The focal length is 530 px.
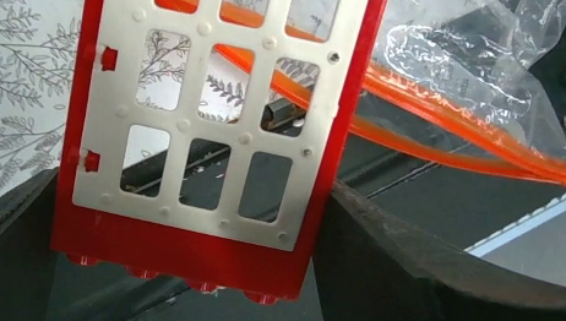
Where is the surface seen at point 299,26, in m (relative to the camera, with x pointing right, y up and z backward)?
(0.009, 0.079, -0.310)

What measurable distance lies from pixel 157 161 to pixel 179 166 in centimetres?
17.8

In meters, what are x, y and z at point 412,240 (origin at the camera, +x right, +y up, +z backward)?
(0.023, -0.014, -0.101)

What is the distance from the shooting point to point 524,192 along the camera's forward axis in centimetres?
36.8

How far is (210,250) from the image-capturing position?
0.128 meters

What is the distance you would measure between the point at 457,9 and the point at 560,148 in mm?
105

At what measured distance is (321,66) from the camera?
0.374 ft

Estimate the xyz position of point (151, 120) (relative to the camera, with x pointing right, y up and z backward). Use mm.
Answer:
(-29, 9, -115)

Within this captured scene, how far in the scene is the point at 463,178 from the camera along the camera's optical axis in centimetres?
35.2

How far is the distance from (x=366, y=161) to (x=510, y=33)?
0.385 ft

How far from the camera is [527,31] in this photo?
340 mm

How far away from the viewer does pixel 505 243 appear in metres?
0.368

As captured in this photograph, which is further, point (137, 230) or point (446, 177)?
point (446, 177)

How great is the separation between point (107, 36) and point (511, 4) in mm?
309

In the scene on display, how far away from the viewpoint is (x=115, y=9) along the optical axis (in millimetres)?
105

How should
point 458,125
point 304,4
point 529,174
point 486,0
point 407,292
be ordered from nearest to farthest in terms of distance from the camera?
point 407,292, point 458,125, point 529,174, point 304,4, point 486,0

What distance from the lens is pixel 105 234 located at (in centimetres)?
12.4

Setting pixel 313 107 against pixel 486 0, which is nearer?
pixel 313 107

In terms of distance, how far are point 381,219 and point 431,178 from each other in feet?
0.799

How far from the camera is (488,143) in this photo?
26.7 centimetres

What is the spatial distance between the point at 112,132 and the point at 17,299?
40 millimetres

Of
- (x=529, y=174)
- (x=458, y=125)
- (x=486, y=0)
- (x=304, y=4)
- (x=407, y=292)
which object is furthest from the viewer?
(x=486, y=0)

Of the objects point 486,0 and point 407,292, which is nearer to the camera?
point 407,292
